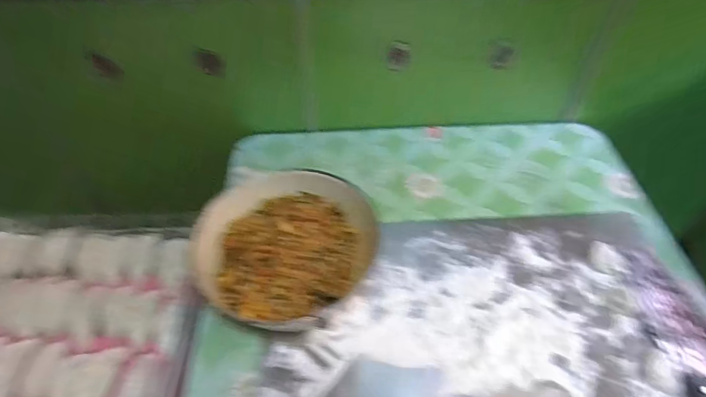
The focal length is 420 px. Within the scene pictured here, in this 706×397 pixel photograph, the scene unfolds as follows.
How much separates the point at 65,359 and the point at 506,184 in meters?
0.612

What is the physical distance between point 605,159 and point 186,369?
657mm

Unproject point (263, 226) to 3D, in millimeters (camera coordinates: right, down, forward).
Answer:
(-105, 33, 498)

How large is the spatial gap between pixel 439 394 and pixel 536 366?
0.112m

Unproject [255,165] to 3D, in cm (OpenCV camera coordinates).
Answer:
(-15.1, -5.1, 65.6)

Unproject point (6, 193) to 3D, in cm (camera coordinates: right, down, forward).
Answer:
(-49.2, -0.7, 60.4)

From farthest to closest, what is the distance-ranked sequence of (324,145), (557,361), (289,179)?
(324,145) → (289,179) → (557,361)

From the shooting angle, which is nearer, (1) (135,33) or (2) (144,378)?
(2) (144,378)

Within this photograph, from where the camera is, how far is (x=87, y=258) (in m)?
0.576

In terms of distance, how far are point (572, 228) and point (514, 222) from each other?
7.2 cm

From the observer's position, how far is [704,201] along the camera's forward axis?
86.3 centimetres

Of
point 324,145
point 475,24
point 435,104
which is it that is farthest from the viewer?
point 435,104

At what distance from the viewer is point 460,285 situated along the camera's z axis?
20.26 inches

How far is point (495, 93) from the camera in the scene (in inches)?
31.51

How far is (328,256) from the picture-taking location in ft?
1.661

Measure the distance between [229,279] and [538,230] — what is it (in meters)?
0.405

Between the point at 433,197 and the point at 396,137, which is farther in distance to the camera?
the point at 396,137

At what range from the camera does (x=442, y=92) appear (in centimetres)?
85.2

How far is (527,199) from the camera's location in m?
0.611

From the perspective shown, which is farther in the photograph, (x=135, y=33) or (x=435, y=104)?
(x=435, y=104)

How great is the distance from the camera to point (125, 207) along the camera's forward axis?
735 mm

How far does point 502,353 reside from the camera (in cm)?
46.2

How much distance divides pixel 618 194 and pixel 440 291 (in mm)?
307
